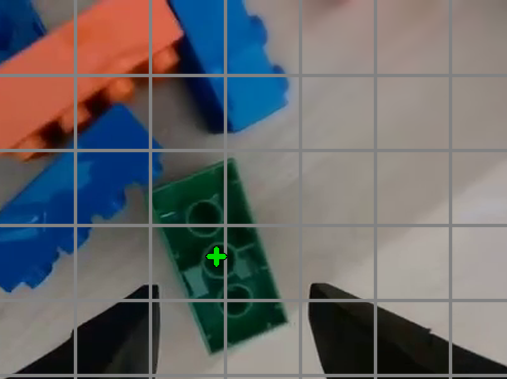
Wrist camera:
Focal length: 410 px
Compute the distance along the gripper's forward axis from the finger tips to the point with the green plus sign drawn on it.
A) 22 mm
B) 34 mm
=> B
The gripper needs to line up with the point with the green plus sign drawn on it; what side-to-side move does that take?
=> 3 mm to the left
